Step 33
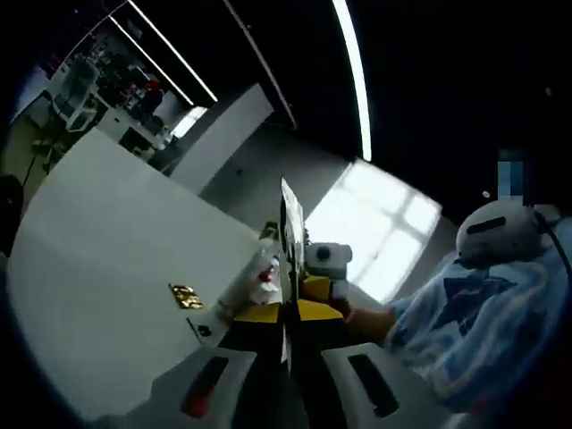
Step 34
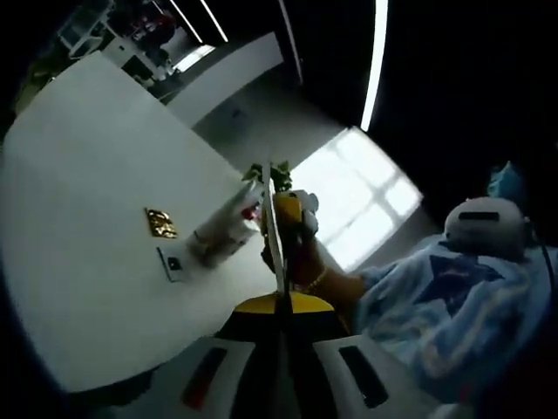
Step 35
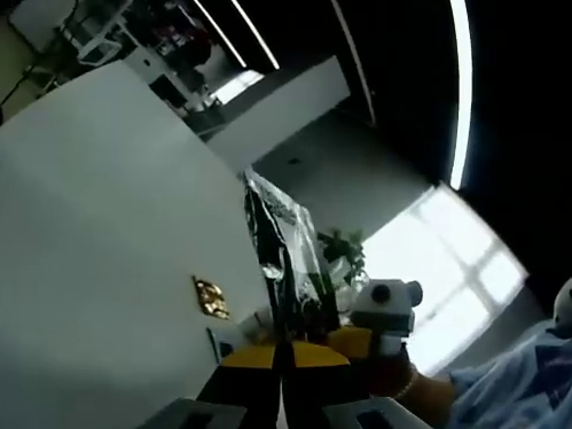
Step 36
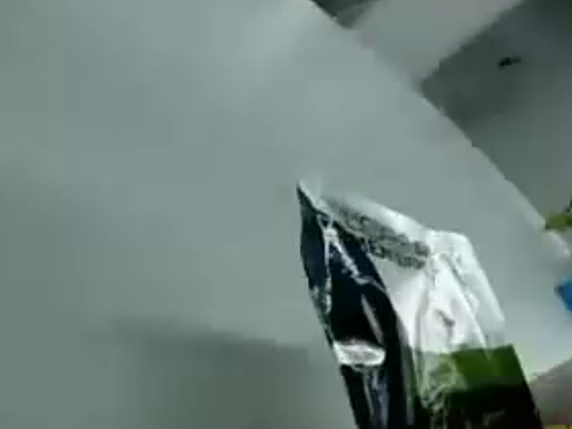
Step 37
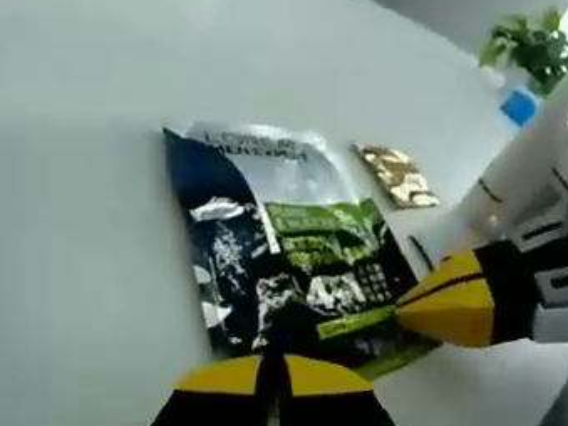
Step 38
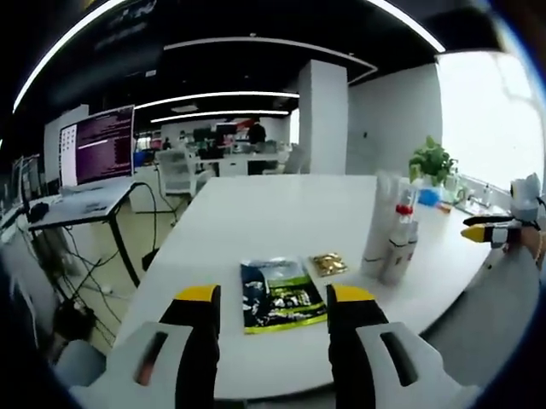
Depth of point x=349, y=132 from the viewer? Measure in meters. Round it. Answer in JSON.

{"estimate_m": 3.6}

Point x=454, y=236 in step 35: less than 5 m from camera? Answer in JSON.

{"estimate": true}

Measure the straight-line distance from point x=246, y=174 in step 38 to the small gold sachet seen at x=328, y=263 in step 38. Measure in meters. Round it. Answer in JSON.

{"estimate_m": 2.3}

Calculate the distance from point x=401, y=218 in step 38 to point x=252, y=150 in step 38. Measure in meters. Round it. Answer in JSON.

{"estimate_m": 3.6}

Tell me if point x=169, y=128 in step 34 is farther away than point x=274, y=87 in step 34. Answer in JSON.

{"estimate": false}

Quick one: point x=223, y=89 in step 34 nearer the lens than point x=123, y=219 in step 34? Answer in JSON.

{"estimate": false}

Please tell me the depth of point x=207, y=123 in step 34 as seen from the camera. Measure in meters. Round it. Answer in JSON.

{"estimate_m": 3.3}

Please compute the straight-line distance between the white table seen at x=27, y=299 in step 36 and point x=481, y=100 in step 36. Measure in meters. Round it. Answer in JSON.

{"estimate_m": 3.6}

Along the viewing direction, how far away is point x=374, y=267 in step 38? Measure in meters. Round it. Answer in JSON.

{"estimate_m": 0.3}

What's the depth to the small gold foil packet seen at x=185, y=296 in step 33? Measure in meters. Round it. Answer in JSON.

{"estimate_m": 0.3}

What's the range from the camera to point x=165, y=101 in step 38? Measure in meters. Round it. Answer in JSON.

{"estimate_m": 3.5}

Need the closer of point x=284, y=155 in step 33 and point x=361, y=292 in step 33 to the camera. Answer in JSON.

{"estimate": "point x=361, y=292 in step 33"}

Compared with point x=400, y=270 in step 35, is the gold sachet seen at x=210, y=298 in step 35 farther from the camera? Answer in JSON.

{"estimate": false}

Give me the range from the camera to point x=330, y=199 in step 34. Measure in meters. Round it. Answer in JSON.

{"estimate_m": 2.7}

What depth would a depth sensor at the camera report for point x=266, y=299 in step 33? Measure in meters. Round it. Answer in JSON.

{"estimate_m": 0.3}

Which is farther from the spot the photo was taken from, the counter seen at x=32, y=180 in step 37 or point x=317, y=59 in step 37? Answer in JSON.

{"estimate": "point x=317, y=59 in step 37"}

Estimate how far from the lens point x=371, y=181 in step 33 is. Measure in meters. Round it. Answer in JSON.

{"estimate_m": 2.8}

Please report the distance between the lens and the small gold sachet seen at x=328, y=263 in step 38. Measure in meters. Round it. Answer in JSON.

{"estimate_m": 0.3}

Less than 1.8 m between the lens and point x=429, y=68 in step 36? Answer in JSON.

{"estimate": false}

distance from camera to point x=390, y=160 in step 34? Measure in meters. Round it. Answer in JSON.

{"estimate_m": 2.6}

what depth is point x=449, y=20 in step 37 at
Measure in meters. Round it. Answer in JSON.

{"estimate_m": 2.4}

